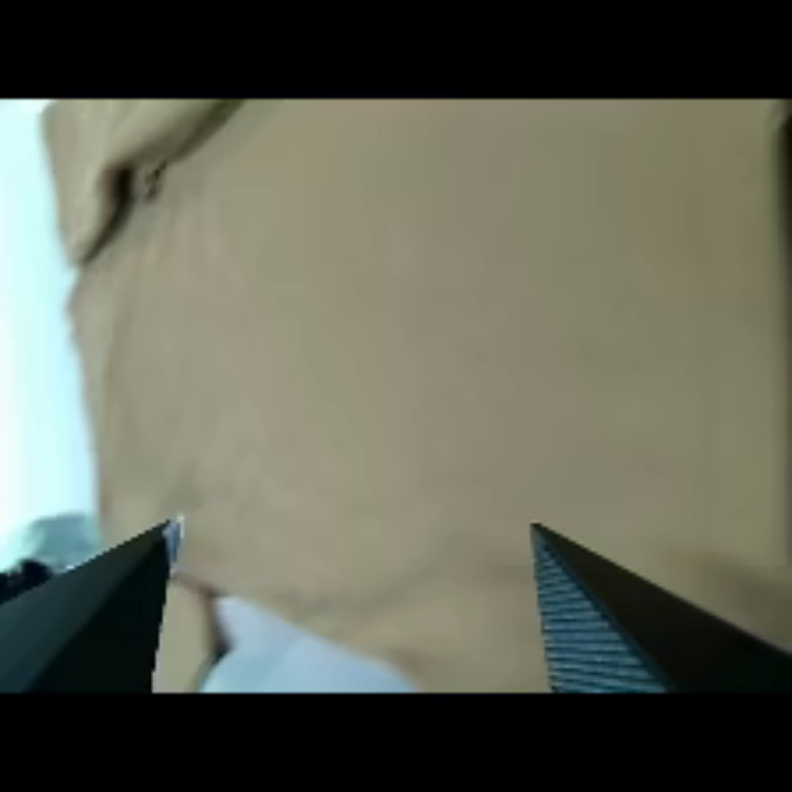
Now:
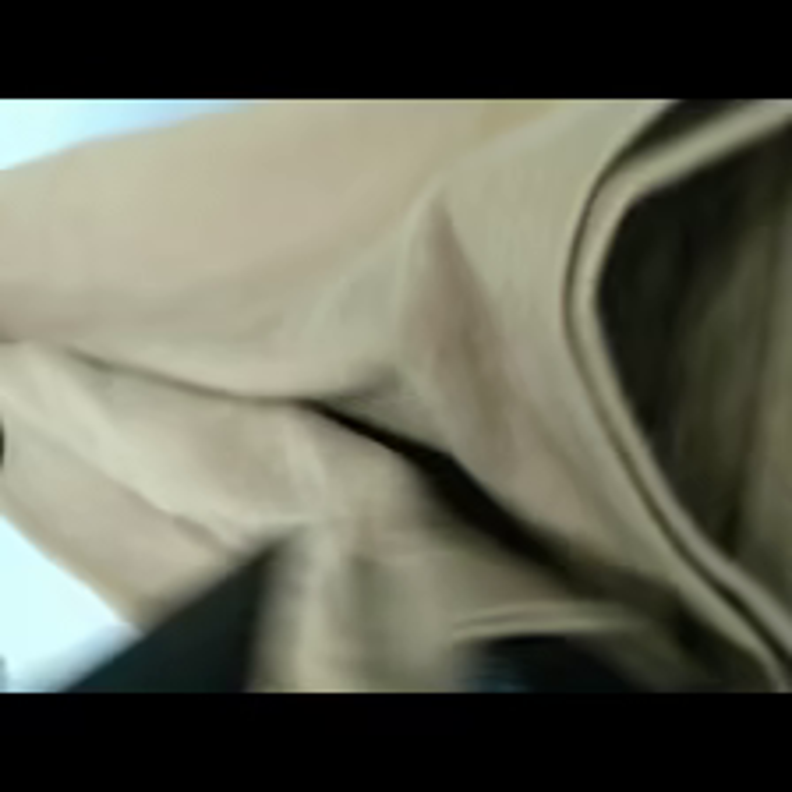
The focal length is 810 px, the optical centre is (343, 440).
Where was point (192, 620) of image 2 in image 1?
on the gripper
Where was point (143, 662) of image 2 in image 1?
on the gripper
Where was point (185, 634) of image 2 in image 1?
on the gripper
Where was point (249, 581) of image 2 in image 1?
on the gripper
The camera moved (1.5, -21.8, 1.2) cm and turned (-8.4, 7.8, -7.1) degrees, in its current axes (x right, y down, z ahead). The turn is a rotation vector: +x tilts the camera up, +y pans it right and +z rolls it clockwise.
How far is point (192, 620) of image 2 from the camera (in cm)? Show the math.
Match in image 1: it moves with the camera, so can't triangulate
Estimated depth ≈ 14.1 cm
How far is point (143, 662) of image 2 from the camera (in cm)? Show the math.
Match in image 1: it moves with the camera, so can't triangulate
Estimated depth ≈ 12.7 cm
